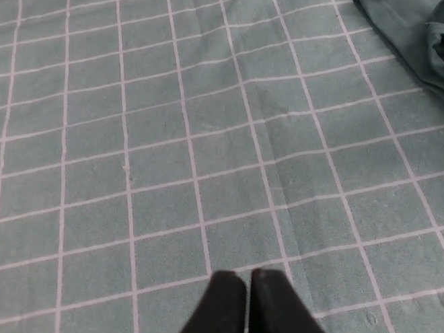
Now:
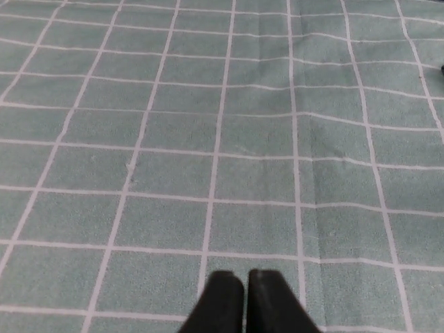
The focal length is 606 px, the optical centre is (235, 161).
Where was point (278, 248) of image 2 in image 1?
[254, 205]
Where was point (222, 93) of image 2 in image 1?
[179, 78]
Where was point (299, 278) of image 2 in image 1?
[274, 224]
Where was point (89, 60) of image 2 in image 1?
[61, 76]
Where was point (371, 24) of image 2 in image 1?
out of view
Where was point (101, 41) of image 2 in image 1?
[64, 53]
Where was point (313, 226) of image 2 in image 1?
[277, 179]
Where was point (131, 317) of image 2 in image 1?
[164, 287]
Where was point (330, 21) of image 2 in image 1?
out of view
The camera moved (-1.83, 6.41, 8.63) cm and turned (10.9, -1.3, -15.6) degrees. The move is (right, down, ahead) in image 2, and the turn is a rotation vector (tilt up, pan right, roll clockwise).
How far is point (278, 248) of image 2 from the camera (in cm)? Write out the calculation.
Same point in image 1: (254, 205)
Lens distortion: small
With the camera's turn undone = (254, 205) rotated by (-10.9, 1.3, 15.6) degrees = (240, 328)
Parallax in y = 328 - 248 = 80 px
Pixels from centre = 328 - 161 = 167 px
Depth = (focal length * move down - pixels from centre * move ahead) / parallax = (606 * 6.41 - 167 * 8.63) / 80 = (3884.46 - 1441.21) / 80 = 2443.25 / 80 = 30.5 cm
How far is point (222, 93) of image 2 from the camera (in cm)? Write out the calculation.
Same point in image 1: (179, 78)
Lens distortion: small
With the camera's turn undone = (179, 78) rotated by (-10.9, 1.3, 15.6) degrees = (202, 182)
Parallax in y = 182 - 93 = 89 px
Pixels from centre = 182 - 161 = 21 px
Depth = (focal length * move down - pixels from centre * move ahead) / parallax = (606 * 6.41 - 21 * 8.63) / 89 = (3884.46 - 181.23) / 89 = 3703.23 / 89 = 41.6 cm
